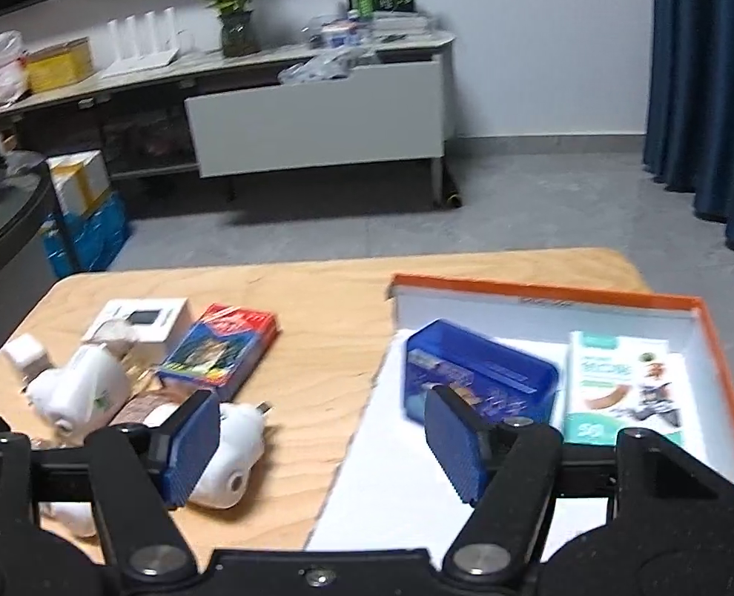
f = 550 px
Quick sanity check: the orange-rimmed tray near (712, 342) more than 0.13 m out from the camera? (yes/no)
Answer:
Yes.
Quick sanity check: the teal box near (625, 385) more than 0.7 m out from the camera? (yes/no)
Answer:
No.
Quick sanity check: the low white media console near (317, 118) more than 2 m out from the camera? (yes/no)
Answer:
No.
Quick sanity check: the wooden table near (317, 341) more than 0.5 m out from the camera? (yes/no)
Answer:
No.
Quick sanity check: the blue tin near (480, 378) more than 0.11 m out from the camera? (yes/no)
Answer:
Yes.
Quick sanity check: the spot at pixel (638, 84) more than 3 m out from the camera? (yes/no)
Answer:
No.
